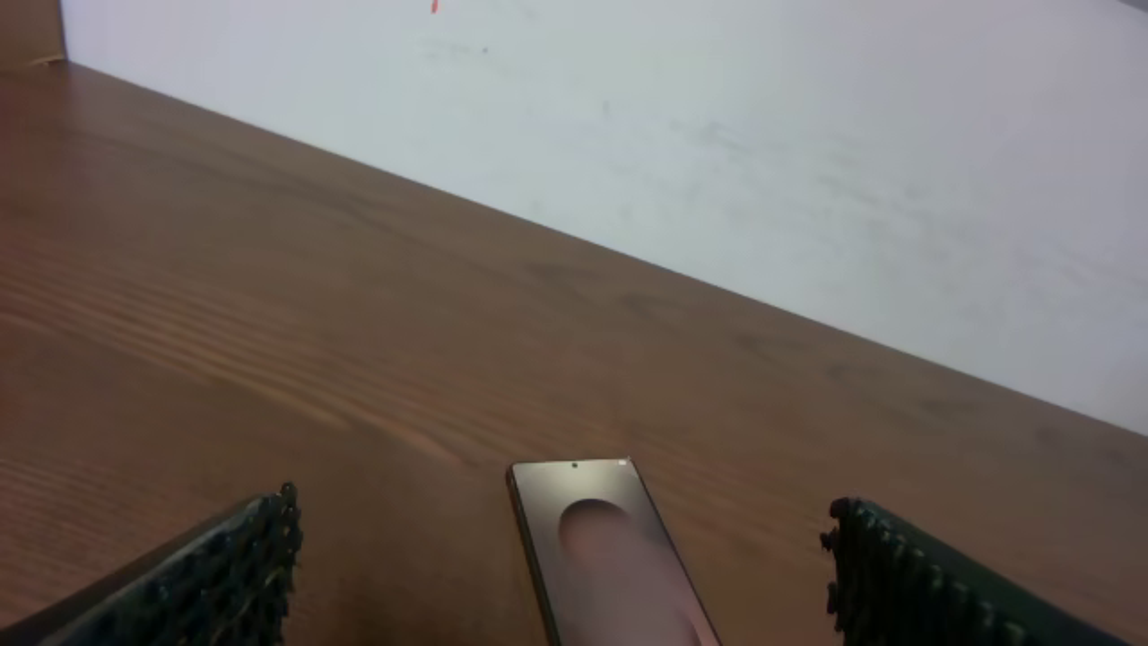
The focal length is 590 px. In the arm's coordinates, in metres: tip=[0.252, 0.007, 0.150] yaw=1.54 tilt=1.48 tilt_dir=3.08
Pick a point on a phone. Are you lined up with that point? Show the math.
Phone: pixel (616, 593)
Spot straight below the gripper: below the image
Offset right in the image: about 0.070 m
Offset up in the image: about 0.099 m
Image right, in the arm's axes = (cos(yaw), sin(yaw)) = (cos(1.54), sin(1.54)) = (0.031, 1.000)
Image up, in the arm's axes = (-sin(yaw), cos(yaw)) = (-1.000, 0.031)
Move = offset right * image right + offset up * image up = 0.070 * (0.031, 1.000) + 0.099 * (-1.000, 0.031) = (-0.097, 0.073) m
New position = tip + move = (0.252, 0.007) + (-0.097, 0.073) = (0.155, 0.080) m
Distance to move = sqrt((-0.097)^2 + 0.073^2) = 0.121 m
Lined up (within 0.02 m)? 0.121 >= 0.02, so no
